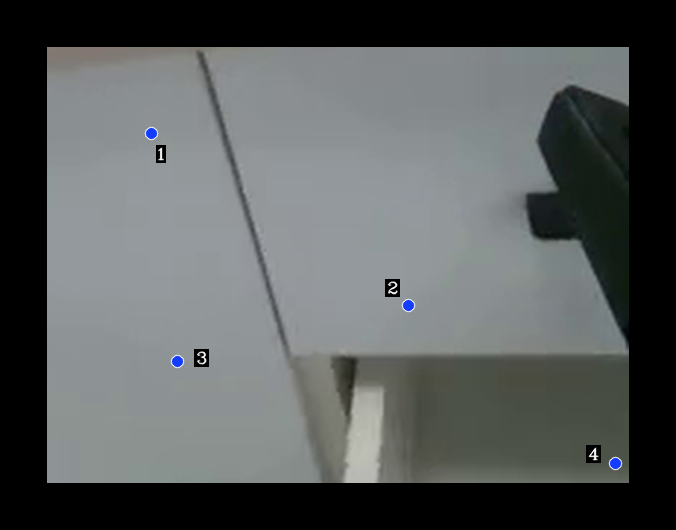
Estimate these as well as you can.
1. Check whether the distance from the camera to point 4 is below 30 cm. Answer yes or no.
no
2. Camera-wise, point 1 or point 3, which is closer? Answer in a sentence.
When point 1 and point 3 are compared by distance to the camera, the closer is point 1.
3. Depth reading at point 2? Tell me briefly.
The camera is separated from point 2 by 53.2 cm.
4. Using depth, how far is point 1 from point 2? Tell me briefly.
The estimated distance from point 2 to point 1 is 16.7 cm.
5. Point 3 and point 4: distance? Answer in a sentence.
Measured in 3D, the distance from point 3 to point 4 is 30.4 cm.
